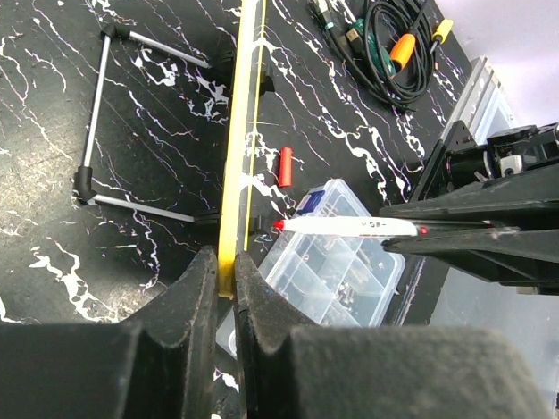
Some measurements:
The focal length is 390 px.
Input: Tell the distance of the fingers tips to the white marker.
A) 2.2 inches
B) 1.2 inches
Output: A
